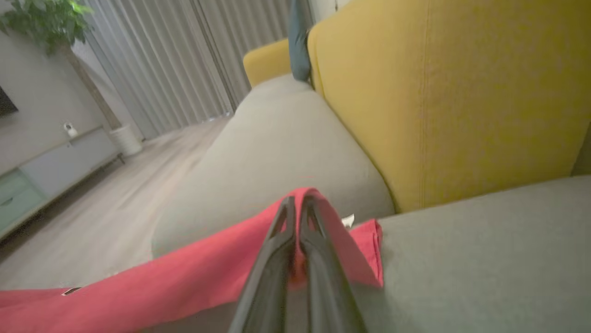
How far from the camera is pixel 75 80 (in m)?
2.654

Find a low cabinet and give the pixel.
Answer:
(56, 162)

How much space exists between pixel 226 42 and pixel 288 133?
10.001 feet

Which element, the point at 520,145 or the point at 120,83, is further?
the point at 120,83

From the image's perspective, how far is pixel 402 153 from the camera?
1.344ft

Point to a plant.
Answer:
[42, 23]

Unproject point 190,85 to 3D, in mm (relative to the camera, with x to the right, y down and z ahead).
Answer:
(-1528, -1455, 3288)

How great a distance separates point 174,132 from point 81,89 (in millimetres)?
1177

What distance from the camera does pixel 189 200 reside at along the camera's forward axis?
0.561 metres

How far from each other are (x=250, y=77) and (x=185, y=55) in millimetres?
1299

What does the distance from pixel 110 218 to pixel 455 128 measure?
1901 mm

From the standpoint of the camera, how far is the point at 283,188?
1.603ft

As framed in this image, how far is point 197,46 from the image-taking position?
304.7cm

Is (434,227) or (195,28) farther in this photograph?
(195,28)

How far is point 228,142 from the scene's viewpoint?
0.860 metres

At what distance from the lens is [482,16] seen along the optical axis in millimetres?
262

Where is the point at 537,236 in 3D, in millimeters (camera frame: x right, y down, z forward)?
(251, 53, 225)

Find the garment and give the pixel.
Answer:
[161,286]

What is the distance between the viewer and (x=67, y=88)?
2527mm

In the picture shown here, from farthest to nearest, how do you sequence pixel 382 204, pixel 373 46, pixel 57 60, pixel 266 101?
pixel 57 60 → pixel 266 101 → pixel 382 204 → pixel 373 46
